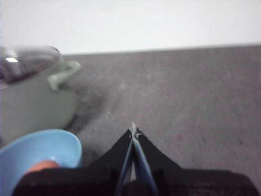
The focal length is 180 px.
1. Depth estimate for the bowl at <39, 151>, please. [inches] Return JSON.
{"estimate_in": 10.8}
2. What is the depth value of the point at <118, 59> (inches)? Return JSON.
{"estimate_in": 27.9}
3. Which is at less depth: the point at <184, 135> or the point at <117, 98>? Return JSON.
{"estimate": "point at <184, 135>"}
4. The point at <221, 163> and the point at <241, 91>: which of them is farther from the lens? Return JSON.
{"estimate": "point at <241, 91>"}
